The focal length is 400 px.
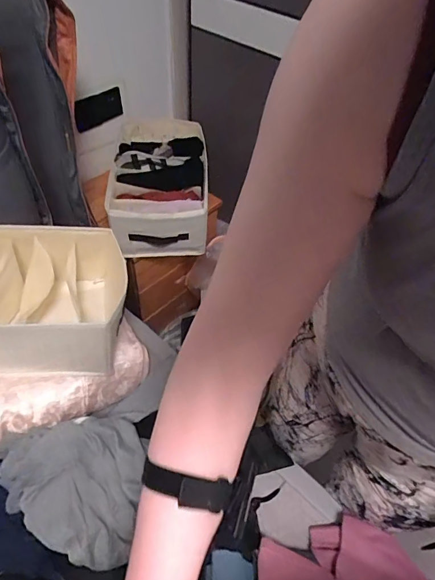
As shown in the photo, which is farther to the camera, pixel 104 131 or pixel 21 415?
pixel 104 131

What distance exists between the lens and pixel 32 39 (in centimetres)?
79.9

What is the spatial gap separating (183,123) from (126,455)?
3.431ft

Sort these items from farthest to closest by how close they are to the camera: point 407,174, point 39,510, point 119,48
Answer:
point 119,48, point 39,510, point 407,174

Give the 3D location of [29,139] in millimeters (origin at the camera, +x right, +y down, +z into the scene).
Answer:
(-468, -376, 1005)

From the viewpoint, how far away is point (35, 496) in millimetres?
641

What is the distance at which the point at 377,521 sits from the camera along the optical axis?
27.18 inches

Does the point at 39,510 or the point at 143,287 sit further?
the point at 143,287

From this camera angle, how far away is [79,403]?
0.779m

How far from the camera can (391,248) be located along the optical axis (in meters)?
0.267

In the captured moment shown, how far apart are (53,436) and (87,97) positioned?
97.2 centimetres

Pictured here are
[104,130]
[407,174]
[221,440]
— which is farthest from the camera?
[104,130]

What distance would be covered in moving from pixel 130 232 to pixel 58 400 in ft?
1.547

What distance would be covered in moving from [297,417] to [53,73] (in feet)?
2.914

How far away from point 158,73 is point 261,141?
1287 millimetres

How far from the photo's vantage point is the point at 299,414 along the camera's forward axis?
72.4cm

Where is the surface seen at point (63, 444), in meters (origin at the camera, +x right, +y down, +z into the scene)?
(-0.257, 0.258, 0.672)

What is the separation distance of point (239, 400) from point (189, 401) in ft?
0.152

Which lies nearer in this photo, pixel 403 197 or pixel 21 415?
pixel 403 197

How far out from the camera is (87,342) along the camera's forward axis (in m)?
0.704

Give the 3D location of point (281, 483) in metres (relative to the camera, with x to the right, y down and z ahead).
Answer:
(0.128, 0.387, 0.804)

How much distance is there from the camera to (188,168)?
46.66 inches

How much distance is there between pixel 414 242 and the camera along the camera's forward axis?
0.251 metres
